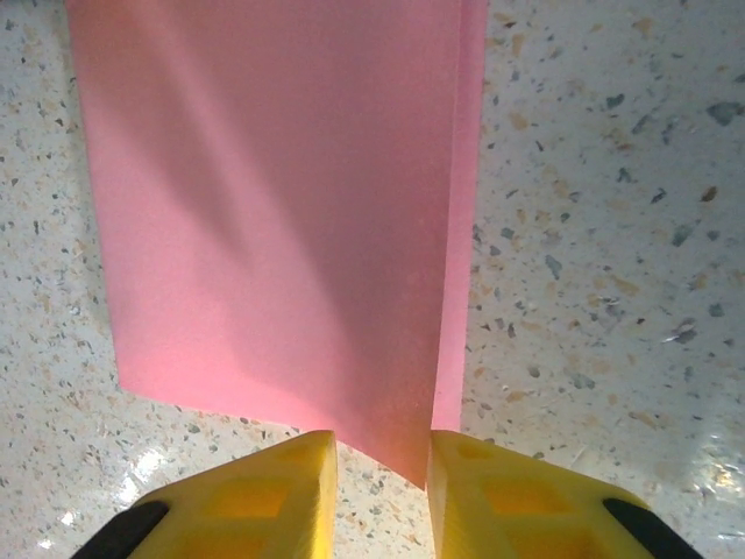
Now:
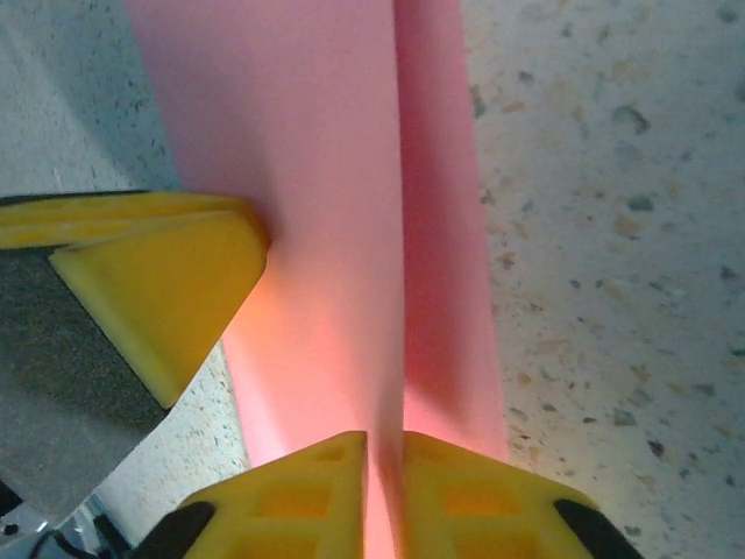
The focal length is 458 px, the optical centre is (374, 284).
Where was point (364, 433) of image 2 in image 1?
on the gripper
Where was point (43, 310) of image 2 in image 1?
out of view
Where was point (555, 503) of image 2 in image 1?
on the gripper
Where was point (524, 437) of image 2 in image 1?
[508, 25]
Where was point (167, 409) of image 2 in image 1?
moved
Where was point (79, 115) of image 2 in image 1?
out of view
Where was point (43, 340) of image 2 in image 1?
out of view
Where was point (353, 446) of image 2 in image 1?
on the gripper
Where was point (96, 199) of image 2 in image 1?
out of view
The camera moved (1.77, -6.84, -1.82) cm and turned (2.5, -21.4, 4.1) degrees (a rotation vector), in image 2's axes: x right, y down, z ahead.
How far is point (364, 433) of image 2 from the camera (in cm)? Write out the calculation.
In image 1: it moves with the camera, so can't triangulate
Depth by eye ≈ 8.8 cm
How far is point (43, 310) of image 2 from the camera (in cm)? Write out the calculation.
In image 1: out of view, so can't triangulate
Depth by eye ≈ 7.5 cm
